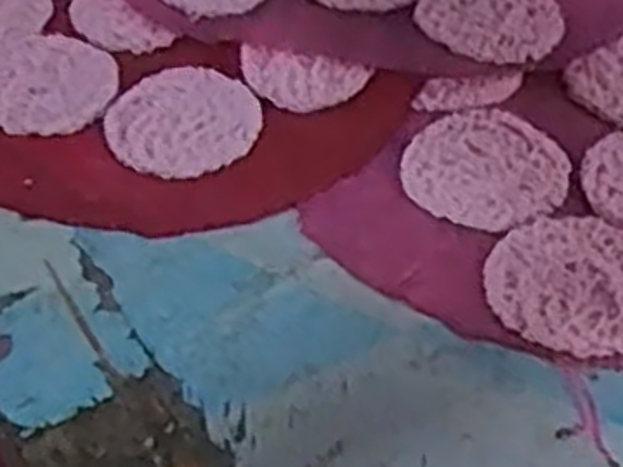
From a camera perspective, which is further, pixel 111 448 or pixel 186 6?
pixel 186 6

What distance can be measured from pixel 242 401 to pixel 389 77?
21.9 cm

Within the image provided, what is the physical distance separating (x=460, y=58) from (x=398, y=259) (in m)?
0.142

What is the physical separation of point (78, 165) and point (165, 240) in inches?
2.85

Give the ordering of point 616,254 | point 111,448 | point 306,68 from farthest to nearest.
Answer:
point 306,68, point 616,254, point 111,448

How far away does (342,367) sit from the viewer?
1.618ft

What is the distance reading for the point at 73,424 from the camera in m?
0.472

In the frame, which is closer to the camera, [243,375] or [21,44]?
[243,375]

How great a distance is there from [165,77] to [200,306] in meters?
0.162

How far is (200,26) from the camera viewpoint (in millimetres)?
659

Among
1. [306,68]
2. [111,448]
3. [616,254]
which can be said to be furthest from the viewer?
[306,68]

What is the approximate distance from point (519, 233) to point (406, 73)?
4.95 inches

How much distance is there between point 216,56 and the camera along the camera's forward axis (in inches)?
25.38

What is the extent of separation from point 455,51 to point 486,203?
4.23 inches

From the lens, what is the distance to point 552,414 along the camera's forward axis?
46.8 cm

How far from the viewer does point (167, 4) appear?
0.663 metres

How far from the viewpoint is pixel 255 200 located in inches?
22.49

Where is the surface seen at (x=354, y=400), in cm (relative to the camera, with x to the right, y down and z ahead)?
(1.8, 6.9, 48.1)

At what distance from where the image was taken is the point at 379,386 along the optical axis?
48.6cm

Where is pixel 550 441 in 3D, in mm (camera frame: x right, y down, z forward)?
(95, 83, 458)

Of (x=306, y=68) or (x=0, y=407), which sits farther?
(x=306, y=68)

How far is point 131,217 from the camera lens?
56.8cm

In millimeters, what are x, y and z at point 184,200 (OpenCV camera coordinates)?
(-63, -16, 578)
